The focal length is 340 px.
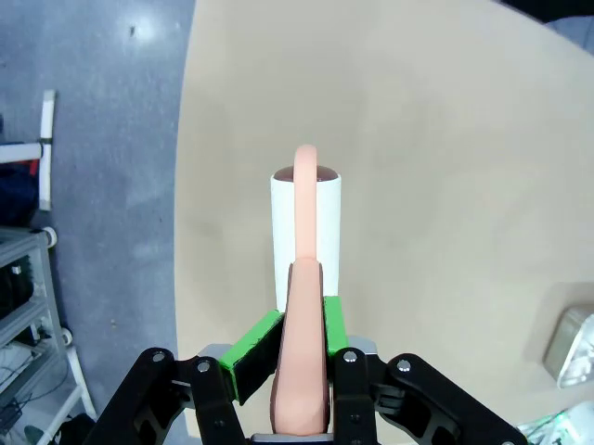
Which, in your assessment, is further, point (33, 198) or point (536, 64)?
point (33, 198)

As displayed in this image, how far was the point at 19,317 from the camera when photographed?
917 mm

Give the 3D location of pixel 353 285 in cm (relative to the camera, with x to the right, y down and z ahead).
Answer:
(5.9, 6.0, 34.6)

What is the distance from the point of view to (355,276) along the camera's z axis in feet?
1.129

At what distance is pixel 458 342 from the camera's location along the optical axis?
0.371 metres

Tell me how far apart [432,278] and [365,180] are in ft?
0.441

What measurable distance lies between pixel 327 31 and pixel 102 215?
1.127m

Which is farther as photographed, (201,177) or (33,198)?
(33,198)

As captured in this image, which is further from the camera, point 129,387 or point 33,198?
point 33,198

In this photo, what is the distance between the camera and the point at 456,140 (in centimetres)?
31.4

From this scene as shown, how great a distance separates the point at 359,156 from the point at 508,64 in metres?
0.212

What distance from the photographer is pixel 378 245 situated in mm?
338

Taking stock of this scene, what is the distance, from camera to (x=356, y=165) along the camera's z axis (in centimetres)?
31.8

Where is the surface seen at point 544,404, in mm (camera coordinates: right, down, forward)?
(437, 313, 417)

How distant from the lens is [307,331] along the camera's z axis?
0.397 feet

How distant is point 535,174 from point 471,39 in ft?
0.569

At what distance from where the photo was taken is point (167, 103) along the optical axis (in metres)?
1.037

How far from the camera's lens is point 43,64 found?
960 millimetres

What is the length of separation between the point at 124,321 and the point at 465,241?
1290 mm

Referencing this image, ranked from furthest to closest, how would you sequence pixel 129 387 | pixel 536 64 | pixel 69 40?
pixel 69 40 > pixel 536 64 > pixel 129 387

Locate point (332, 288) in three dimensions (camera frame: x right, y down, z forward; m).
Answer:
(0.023, 0.040, 0.215)

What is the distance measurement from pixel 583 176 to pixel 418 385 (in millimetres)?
435

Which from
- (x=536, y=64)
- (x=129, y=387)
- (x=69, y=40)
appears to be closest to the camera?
(x=129, y=387)
